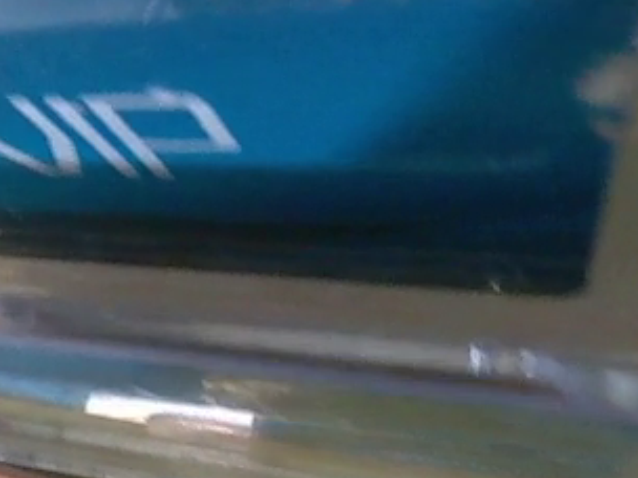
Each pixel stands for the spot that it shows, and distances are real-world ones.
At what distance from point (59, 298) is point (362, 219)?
6.5 cm

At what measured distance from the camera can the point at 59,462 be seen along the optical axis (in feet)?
0.39

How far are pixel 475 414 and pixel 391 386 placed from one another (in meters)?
0.01

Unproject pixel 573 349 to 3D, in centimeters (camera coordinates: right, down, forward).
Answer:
(2.8, 1.2, 9.4)

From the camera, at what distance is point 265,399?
105mm

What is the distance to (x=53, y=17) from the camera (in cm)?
4.2

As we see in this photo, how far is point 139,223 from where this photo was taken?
0.224ft

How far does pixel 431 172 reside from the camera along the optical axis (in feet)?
0.18

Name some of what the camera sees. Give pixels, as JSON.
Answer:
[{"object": "credit cards", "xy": [221, 91]}]

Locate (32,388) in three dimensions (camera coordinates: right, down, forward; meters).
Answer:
(-0.043, 0.022, 0.116)

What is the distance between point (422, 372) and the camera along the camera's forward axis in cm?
9.8

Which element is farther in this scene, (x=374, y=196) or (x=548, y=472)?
(x=548, y=472)

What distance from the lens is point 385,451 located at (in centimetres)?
10.2

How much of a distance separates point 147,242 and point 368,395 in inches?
1.55

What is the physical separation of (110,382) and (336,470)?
0.110ft

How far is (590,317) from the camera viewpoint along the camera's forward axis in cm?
9.3
